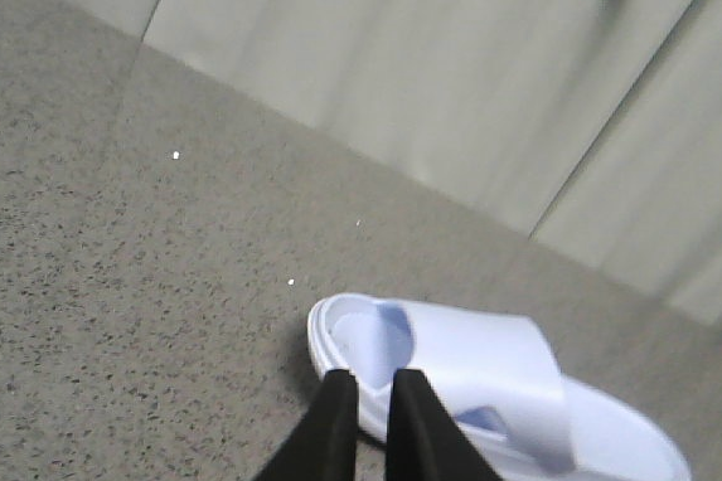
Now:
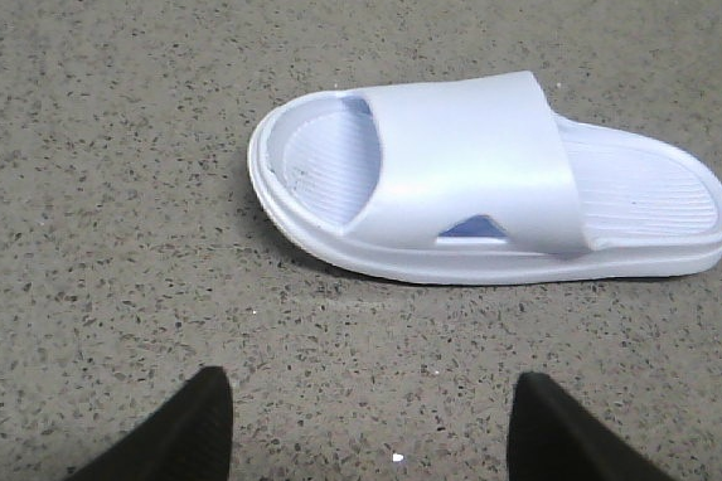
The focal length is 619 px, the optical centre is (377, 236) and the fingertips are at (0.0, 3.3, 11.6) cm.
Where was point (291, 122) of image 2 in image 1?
[341, 308]
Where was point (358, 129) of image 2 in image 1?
[386, 330]
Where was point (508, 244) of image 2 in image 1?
[507, 442]
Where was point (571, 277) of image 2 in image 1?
out of view
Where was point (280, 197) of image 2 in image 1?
[332, 353]
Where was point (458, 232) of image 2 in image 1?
[468, 419]
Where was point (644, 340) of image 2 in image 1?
out of view
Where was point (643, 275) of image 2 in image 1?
out of view
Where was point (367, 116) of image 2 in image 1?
[397, 321]
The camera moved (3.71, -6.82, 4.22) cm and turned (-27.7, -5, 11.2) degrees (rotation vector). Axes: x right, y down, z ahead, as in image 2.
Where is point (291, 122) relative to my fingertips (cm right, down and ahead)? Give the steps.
Match in image 1: (341, 308)
Lens distortion: small
With the camera's turn undone = (341, 308) rotated by (27.7, 5, -11.2) degrees = (380, 0)
Disparity in y = 0 − 122 = -122 px
Pixels from centre = 0 − 236 = -236 px
Depth = (focal length × move down − pixels from centre × move ahead) / disparity = (619 × (-6.82) − (-236) × 4.22) / (-122) = (-4221.58 − (-995.92)) / (-122) = -3225.66 / (-122) = 26.4 cm
Right of the camera = (x − centre x) × depth / focal length = (291 − 377) × 26.4 / 619 = -3.7 cm
Down from the camera = (y − centre y) × depth / focal length = (122 − 236) × 26.4 / 619 = -4.9 cm
Offset = (right, down, depth) − fingertips = (-3.7, -4.9, 26.4) − (0.0, 3.3, 11.6) = (-3.7, -8.2, 14.8) cm
Is that point where the fingertips would close? no
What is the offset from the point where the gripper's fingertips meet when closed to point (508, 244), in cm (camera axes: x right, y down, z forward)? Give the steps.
Match in image 1: (507, 442)
Lens distortion: small
With the camera's turn undone = (507, 442) rotated by (27.7, 5, -11.2) degrees = (569, 103)
Disparity in y = 103 − 244 = -141 px
Pixels from centre = 103 − 236 = -133 px
Depth = (focal length × move down − pixels from centre × move ahead) / disparity = (619 × (-6.82) − (-133) × 4.22) / (-141) = (-4221.58 − (-561.26)) / (-141) = -3660.32 / (-141) = 26.0 cm
Right of the camera = (x − centre x) × depth / focal length = (508 − 377) × 26.0 / 619 = 5.5 cm
Down from the camera = (y − centre y) × depth / focal length = (244 − 236) × 26.0 / 619 = 0.3 cm
Offset = (right, down, depth) − fingertips = (5.5, 0.3, 26.0) − (0.0, 3.3, 11.6) = (5.5, -3.0, 14.4) cm
Is that point where the fingertips would close? no
